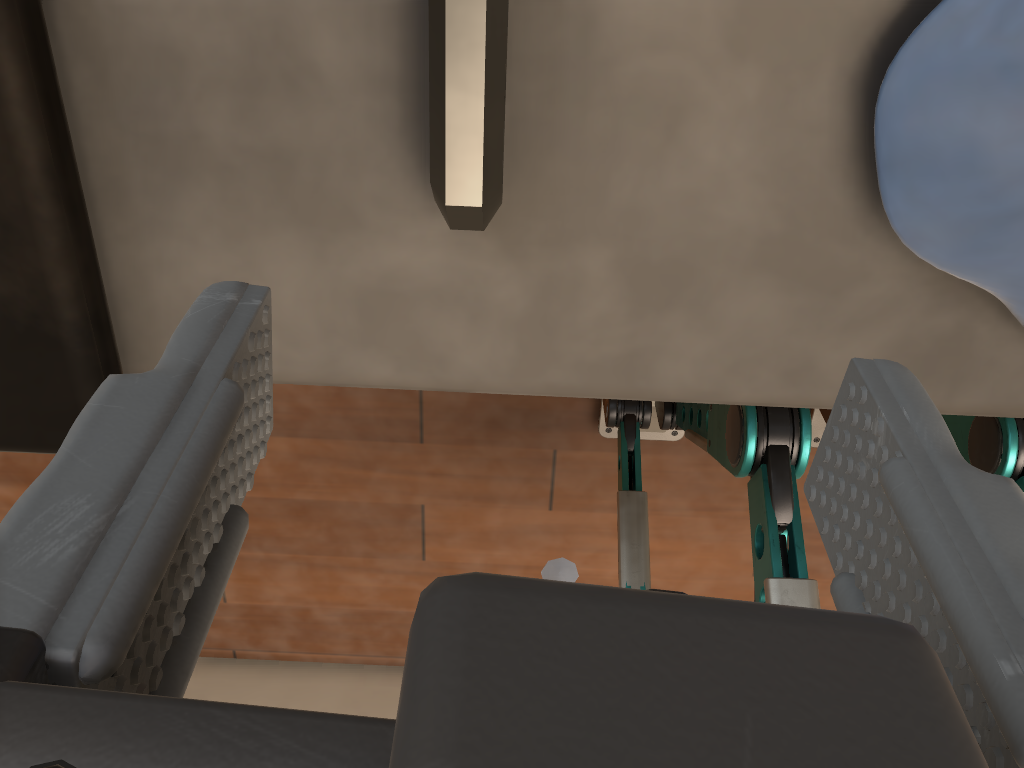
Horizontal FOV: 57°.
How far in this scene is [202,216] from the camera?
353mm

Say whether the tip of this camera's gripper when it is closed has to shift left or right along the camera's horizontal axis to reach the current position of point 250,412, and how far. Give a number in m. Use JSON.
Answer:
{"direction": "left", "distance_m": 0.046}

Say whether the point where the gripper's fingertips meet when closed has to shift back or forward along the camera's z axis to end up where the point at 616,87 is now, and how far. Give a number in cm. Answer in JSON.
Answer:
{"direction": "forward", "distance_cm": 16.5}

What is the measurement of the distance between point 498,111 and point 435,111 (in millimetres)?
20

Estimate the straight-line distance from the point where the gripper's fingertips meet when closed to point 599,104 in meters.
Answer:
0.196

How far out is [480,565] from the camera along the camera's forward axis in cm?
142.8

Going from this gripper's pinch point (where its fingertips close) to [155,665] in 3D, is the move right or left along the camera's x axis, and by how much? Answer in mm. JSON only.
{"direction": "left", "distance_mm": 48}

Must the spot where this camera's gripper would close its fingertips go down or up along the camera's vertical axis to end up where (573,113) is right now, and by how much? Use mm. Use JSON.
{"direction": "up", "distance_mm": 96}

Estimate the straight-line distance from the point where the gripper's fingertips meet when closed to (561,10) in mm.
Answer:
196

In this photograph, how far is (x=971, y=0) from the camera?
292mm

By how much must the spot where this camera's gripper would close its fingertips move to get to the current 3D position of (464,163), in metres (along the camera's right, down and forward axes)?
(-0.022, -0.072, 0.145)

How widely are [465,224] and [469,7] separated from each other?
75 mm

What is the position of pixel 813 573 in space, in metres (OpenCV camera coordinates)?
(0.454, 0.285, 1.419)

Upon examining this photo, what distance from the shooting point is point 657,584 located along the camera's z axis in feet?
4.725

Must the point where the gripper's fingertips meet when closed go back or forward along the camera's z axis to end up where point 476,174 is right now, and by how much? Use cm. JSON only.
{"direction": "forward", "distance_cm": 14.6}

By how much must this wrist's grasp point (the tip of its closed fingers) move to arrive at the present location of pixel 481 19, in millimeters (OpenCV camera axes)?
(-16, -110, 123)

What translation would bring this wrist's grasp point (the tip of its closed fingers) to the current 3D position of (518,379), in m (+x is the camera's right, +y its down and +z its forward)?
(-0.004, -0.003, 0.231)

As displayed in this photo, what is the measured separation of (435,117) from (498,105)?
0.81 inches

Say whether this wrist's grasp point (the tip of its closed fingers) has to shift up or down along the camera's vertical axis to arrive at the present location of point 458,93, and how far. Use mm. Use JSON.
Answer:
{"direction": "up", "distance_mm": 91}

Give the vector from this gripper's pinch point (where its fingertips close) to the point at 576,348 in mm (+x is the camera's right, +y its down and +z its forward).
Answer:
(19, -16, 222)
